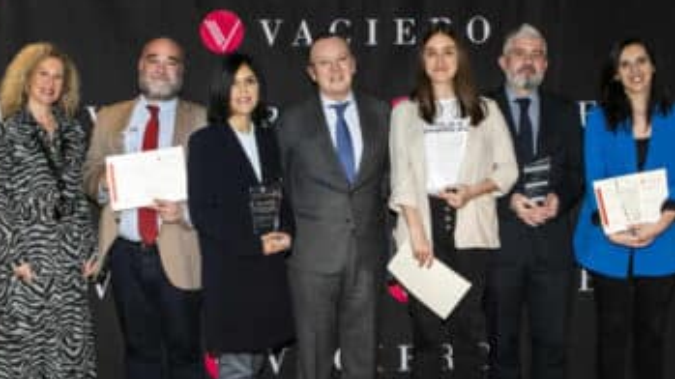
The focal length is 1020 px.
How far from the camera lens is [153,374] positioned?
161 inches

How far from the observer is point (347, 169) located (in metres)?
3.96

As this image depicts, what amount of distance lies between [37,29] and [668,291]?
117 inches

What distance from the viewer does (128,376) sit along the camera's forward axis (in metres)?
4.13

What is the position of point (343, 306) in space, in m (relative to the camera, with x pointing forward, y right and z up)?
(3.98, 0.02, -0.46)

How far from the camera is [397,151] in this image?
3903 millimetres

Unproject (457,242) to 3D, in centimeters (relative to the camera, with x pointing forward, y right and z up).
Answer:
(388, 46, -20)

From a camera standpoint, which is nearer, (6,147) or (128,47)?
(6,147)

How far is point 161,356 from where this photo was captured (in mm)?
4132

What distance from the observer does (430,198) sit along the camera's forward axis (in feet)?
12.8

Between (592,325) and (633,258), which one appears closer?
(633,258)

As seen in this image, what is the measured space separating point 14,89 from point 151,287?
0.92m

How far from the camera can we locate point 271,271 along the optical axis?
3784 millimetres

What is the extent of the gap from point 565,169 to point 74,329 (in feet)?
6.74

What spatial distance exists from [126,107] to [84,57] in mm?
637

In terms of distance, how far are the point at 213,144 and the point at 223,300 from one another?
0.58 m

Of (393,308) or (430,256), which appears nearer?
(430,256)

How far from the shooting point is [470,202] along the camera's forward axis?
153 inches

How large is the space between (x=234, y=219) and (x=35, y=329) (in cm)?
87

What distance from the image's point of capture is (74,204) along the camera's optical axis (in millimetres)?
3903

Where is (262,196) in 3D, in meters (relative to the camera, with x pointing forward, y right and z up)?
(3.77, -0.28, -0.03)
